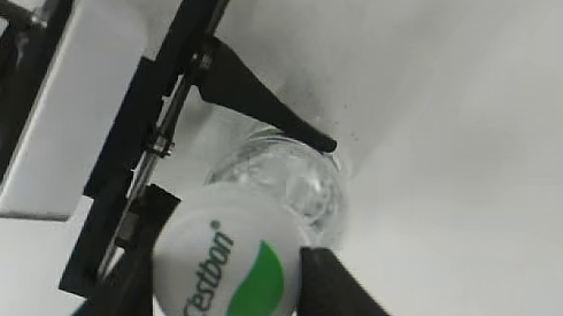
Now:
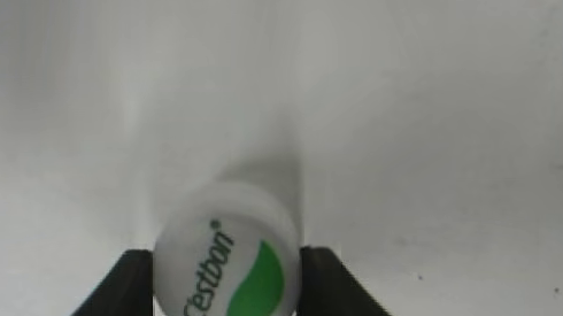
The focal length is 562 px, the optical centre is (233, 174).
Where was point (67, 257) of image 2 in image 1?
[480, 233]
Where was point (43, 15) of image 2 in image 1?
[523, 143]
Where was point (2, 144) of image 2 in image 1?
[480, 181]
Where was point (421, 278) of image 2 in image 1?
out of view
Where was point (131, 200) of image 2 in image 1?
[520, 220]
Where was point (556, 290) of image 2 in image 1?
out of view
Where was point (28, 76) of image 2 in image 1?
[505, 161]
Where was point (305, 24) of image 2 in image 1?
out of view
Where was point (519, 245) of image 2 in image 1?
out of view
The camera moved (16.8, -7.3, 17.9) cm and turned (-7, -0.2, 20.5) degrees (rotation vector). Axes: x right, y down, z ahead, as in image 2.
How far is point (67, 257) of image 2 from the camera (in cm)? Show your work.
Match in image 1: (480, 233)
Lens distortion: small
Corrected for the turn = (480, 233) rotated by (7, 0.2, -20.5) degrees = (476, 75)
Parallax in x = 476 − 67 = 409 px
Pixels from centre = 476 − 233 = 243 px
Depth = (focal length × move right − pixels from centre × move ahead) / parallax = (562 × 16.8 − 243 × 17.9) / 409 = (9441.6 − 4349.7) / 409 = 5091.9 / 409 = 12.4 cm
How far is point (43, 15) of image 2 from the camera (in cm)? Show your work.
Match in image 1: (523, 143)
Lens distortion: small
Corrected for the turn = (523, 143) rotated by (7, 0.2, -20.5) degrees = (491, -29)
Parallax in x = 491 − 43 = 448 px
Pixels from centre = 491 − 233 = 258 px
Depth = (focal length × move right − pixels from centre × move ahead) / parallax = (562 × 16.8 − 258 × 17.9) / 448 = (9441.6 − 4618.2) / 448 = 4823.4 / 448 = 10.8 cm
